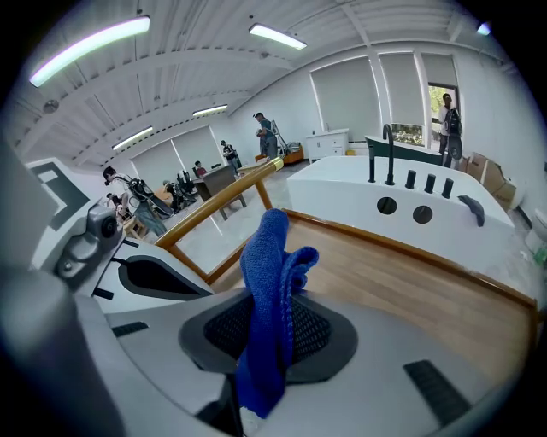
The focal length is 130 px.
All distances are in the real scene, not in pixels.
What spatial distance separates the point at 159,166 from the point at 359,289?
555.0 cm

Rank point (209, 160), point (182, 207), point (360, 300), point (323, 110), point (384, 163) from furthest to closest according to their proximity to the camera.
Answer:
1. point (209, 160)
2. point (182, 207)
3. point (323, 110)
4. point (384, 163)
5. point (360, 300)

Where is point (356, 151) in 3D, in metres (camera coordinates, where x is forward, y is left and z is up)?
(2.608, -2.135, 1.842)

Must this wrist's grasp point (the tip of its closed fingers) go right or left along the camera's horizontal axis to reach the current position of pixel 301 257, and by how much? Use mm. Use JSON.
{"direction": "right", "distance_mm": 31}

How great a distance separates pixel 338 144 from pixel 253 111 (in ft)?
10.330

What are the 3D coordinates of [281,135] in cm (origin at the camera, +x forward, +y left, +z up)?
(359.6, -34.3, 285.8)

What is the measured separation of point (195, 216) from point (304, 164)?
374.5 cm

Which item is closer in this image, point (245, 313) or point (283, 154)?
point (245, 313)

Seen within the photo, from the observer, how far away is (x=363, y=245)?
0.656ft

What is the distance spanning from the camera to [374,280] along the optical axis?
152mm

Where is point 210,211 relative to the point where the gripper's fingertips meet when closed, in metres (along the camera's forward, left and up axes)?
(0.131, 0.110, 0.081)

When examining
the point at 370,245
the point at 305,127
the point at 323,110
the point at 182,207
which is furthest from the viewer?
the point at 182,207

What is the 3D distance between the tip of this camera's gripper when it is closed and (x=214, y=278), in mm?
203

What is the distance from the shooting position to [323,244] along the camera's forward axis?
9.31 inches

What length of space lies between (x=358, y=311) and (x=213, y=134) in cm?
593.8

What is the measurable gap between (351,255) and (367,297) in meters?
0.074

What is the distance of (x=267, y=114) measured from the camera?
11.135ft

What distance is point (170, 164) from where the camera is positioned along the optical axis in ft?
11.954

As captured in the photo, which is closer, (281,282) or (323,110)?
(281,282)

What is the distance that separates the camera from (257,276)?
94 mm

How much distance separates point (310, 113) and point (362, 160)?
2.983 meters

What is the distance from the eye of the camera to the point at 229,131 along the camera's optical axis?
449.1 centimetres

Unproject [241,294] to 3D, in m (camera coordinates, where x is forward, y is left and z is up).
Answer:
(0.087, 0.021, -0.051)

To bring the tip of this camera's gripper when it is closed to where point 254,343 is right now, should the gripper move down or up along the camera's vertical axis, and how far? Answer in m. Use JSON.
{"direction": "down", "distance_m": 0.042}

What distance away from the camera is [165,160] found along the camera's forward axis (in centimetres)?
347.3

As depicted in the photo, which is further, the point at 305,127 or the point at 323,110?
the point at 305,127

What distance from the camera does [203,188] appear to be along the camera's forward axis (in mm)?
1985
